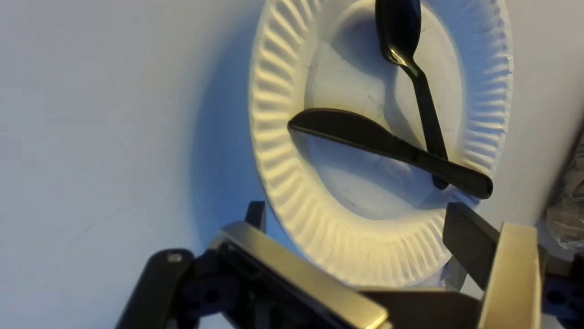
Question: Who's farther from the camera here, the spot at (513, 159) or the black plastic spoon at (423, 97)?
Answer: spot at (513, 159)

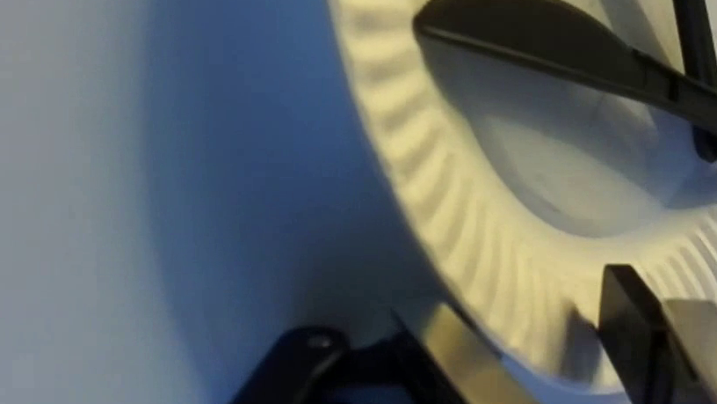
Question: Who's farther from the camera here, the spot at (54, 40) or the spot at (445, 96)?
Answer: spot at (445, 96)

